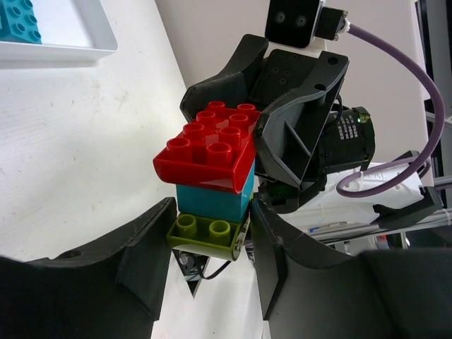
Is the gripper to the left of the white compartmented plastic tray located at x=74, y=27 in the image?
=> no
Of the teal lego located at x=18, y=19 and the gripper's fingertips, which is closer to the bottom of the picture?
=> The gripper's fingertips are nearer the bottom of the picture than the teal lego located at x=18, y=19.
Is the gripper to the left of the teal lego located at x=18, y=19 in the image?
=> no
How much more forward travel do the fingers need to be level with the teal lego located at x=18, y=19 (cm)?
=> The teal lego located at x=18, y=19 is 19.7 centimetres ahead.
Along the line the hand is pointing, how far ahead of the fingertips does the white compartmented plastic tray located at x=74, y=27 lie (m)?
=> Looks like 0.296 metres.
